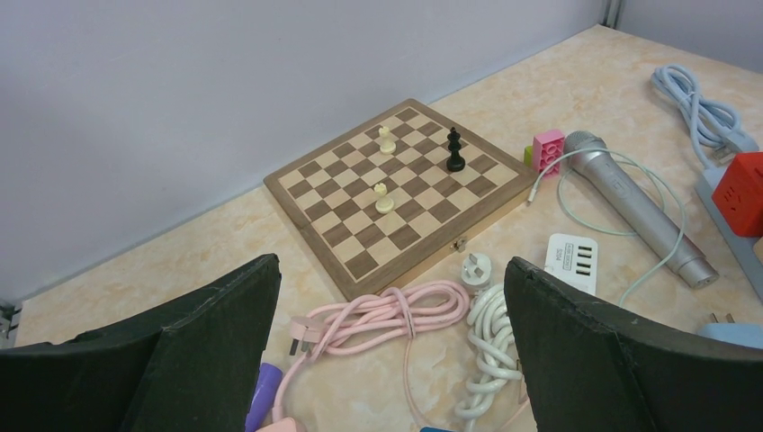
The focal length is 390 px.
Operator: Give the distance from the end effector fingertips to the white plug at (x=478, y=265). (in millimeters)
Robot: 267 millimetres
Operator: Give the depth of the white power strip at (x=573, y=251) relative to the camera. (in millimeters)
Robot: 405 millimetres
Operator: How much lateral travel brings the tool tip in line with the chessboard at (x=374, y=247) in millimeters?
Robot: 16 millimetres to the left
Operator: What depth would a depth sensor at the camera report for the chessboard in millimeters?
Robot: 468 millimetres
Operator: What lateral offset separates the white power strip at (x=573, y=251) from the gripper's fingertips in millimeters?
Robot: 194 millimetres to the right
